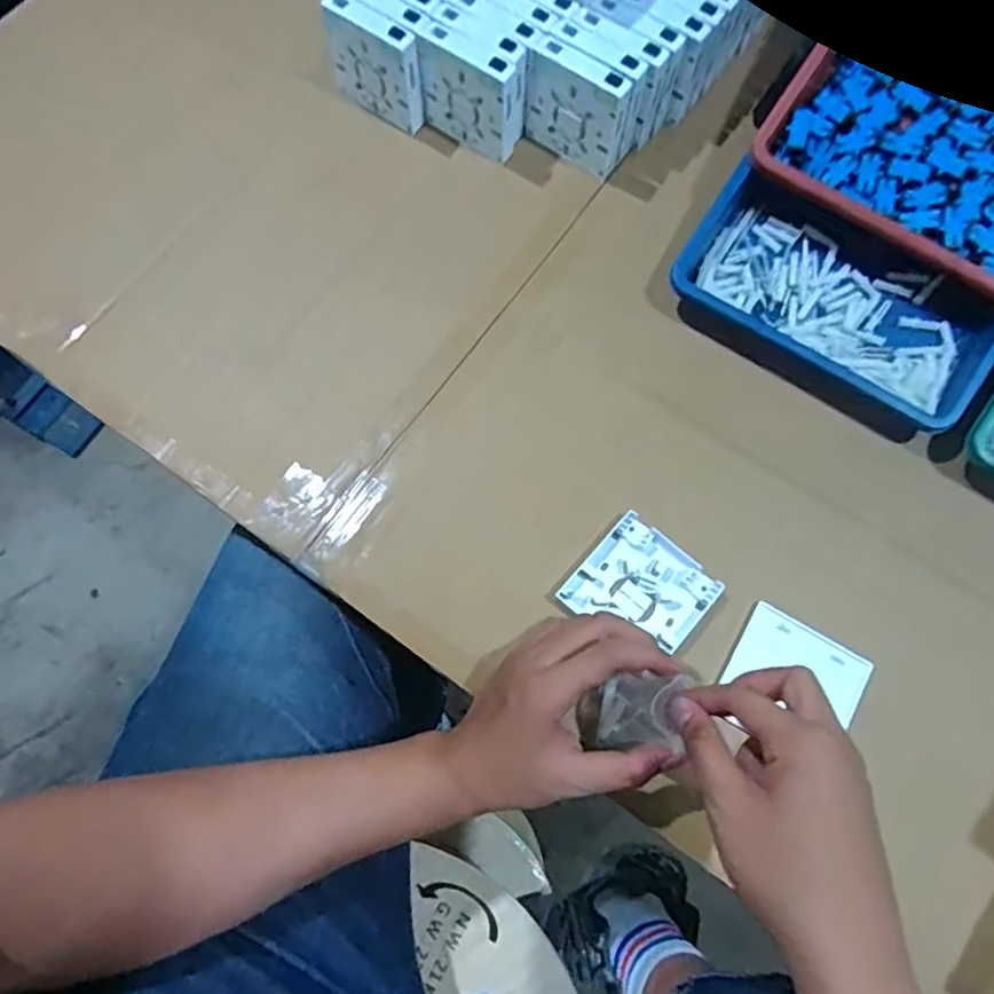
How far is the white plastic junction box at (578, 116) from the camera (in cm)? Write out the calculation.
Edges: (526, 83), (628, 135)
Real size ≈ 9.6 cm
Size in the image = sqrt((628 - 526)^2 + (135 - 83)^2) = 114 px
Focal length ≈ 680 px
Depth = focal length * real size / size in the image = 680 * 9.6 / 114 = 57.3 cm
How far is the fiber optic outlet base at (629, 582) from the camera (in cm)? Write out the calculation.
Edges: (588, 552), (690, 635)
Real size ≈ 9.4 cm
Size in the image = sqrt((690 - 588)^2 + (635 - 552)^2) = 132 px
Depth = focal length * real size / size in the image = 680 * 9.4 / 132 = 48.4 cm
